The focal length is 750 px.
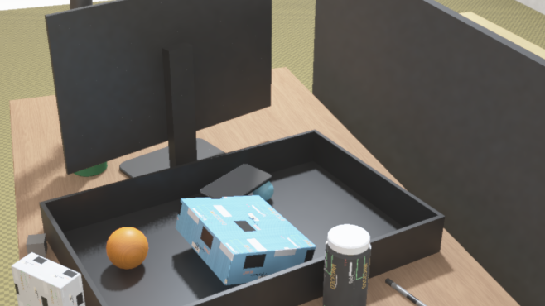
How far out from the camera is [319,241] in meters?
1.363

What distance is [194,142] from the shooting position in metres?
1.571

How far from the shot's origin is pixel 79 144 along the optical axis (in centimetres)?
141.8

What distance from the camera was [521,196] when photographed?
4.324ft

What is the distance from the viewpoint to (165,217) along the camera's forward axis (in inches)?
56.20

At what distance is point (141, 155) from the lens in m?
1.633

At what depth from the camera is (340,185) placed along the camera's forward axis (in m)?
1.541

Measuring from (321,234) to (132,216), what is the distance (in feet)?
1.193

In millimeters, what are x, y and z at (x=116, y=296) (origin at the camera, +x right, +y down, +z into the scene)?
(-256, 235, 1214)

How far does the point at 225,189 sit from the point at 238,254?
0.263 m

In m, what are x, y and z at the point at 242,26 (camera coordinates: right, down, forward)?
(-0.064, -0.267, 1.576)

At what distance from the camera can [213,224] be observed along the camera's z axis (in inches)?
48.77

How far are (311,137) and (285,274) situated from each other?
502mm

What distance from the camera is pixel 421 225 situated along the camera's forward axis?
1.284m

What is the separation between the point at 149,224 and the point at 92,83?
28.7cm

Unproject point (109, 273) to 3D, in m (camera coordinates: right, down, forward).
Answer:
(-0.279, 0.206, 1.268)
